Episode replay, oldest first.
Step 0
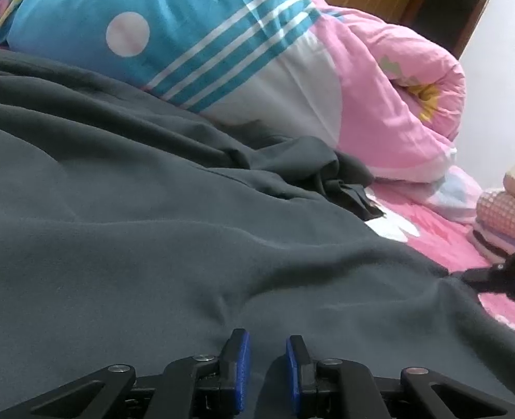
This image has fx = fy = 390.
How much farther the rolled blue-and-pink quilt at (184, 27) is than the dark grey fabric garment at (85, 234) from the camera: 27.5 cm.
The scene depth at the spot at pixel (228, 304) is 16.3 cm.
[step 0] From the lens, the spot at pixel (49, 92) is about 24.5 cm away.
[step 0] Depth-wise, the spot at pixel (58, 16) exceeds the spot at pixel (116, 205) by 22.1 cm.
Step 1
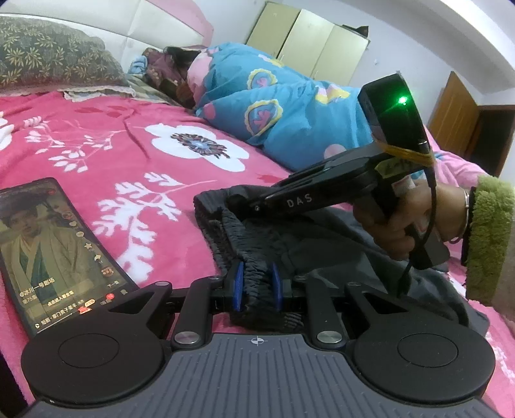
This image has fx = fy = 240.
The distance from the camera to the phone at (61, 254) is 10.8 cm.
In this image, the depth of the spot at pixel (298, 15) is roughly 159.6 cm.
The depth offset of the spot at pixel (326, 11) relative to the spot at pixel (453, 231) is 166.5 cm.
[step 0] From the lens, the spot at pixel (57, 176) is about 17.1 cm away.
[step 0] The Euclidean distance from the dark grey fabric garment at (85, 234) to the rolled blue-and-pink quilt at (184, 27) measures 35.6 cm.
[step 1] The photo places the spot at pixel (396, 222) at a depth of 17.1 cm.
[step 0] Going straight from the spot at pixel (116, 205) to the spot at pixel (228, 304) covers 7.6 cm.
